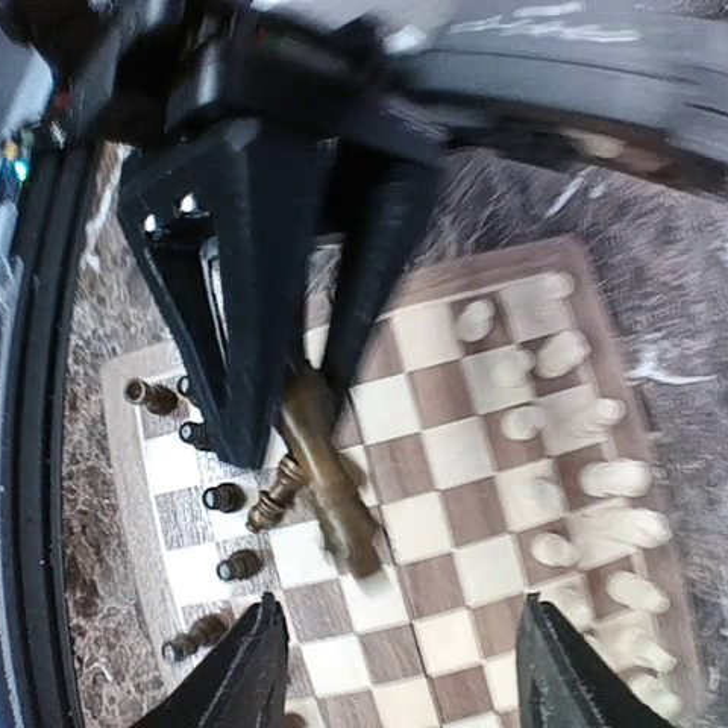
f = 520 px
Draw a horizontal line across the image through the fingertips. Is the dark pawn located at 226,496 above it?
yes

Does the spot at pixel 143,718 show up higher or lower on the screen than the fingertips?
lower

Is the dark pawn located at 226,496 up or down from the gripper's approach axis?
down

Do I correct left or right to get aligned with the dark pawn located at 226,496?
left

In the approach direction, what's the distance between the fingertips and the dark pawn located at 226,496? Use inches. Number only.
4.8

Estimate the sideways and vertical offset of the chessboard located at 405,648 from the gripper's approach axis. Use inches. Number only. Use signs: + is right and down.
[0.1, 5.5]

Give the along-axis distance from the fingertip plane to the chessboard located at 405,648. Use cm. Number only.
8.6

